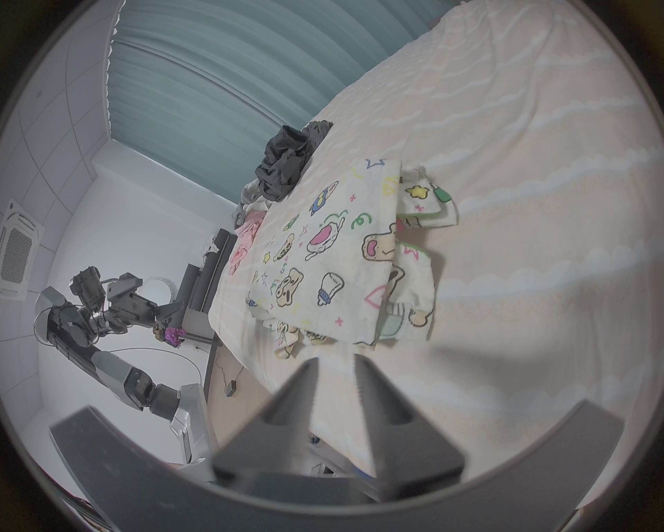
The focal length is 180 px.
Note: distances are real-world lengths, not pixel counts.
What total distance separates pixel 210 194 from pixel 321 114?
218.7 cm

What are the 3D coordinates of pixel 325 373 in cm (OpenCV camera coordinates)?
(-0.7, 11.9, 18.1)

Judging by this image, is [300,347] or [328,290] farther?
[300,347]

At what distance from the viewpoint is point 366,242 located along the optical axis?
6.06 inches

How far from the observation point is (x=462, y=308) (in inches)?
4.32

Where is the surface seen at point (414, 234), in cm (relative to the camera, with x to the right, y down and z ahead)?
(8.1, -3.1, 16.5)

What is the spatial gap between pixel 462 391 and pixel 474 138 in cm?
24.0

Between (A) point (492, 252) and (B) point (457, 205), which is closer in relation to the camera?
(A) point (492, 252)

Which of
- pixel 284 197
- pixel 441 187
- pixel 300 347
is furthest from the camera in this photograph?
pixel 284 197

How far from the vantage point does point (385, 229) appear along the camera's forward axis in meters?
0.14

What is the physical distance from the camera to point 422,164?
0.18 metres

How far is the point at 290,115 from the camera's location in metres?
1.27

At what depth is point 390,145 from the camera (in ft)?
0.81

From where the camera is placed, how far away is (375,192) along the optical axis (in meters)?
0.15

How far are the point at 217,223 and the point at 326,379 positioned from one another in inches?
110.28

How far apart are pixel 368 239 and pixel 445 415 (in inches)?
5.91

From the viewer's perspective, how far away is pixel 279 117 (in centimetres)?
128.1

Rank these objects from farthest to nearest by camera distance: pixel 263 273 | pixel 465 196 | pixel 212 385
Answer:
1. pixel 212 385
2. pixel 263 273
3. pixel 465 196

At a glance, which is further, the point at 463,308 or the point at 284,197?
the point at 284,197

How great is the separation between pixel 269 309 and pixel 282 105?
1750 mm

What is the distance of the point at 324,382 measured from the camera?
0.18 meters

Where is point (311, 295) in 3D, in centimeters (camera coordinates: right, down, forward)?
(-2.0, 3.0, 17.9)

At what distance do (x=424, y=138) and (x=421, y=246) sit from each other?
16.5cm
